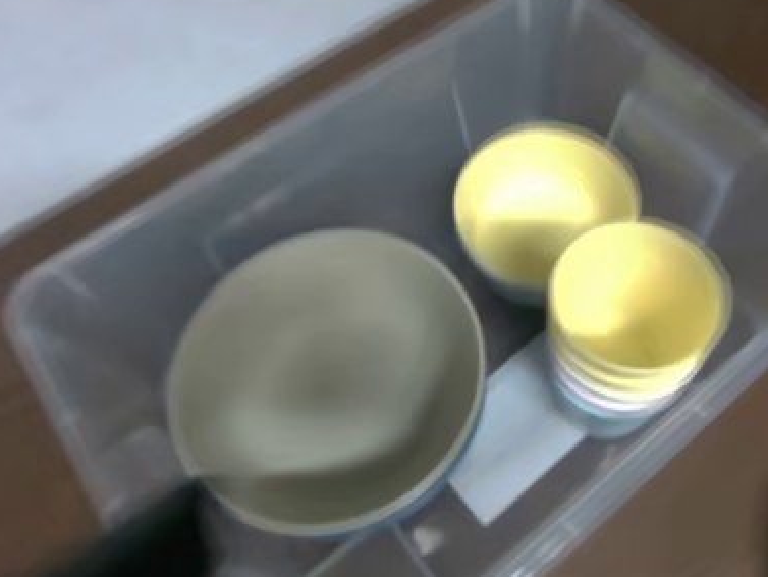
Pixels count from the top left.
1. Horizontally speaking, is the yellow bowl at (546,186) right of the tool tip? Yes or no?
yes
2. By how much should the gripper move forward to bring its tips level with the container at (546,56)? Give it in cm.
42.5 cm
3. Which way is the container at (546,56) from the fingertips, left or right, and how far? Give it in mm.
47 mm to the right
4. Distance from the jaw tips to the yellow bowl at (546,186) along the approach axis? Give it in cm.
37.8 cm
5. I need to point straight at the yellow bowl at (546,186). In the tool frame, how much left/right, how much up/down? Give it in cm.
4.6 cm to the right, 8.0 cm down
